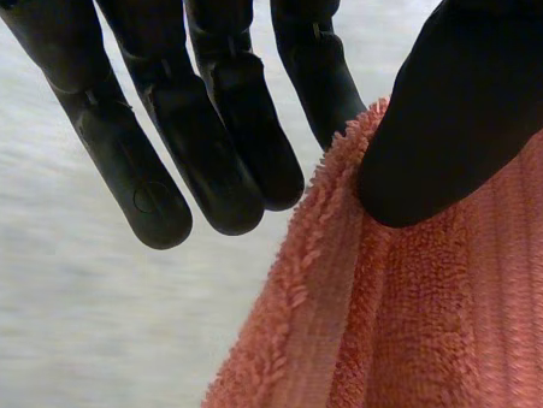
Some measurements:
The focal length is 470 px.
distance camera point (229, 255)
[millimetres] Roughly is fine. 769 mm
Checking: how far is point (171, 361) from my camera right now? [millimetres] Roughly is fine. 636 mm
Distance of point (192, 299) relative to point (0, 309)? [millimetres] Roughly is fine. 247 mm
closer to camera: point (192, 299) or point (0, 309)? Point (0, 309)
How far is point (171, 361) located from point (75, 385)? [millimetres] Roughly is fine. 127 mm
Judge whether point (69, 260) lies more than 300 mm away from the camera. Yes
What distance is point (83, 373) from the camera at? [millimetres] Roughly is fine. 566 mm
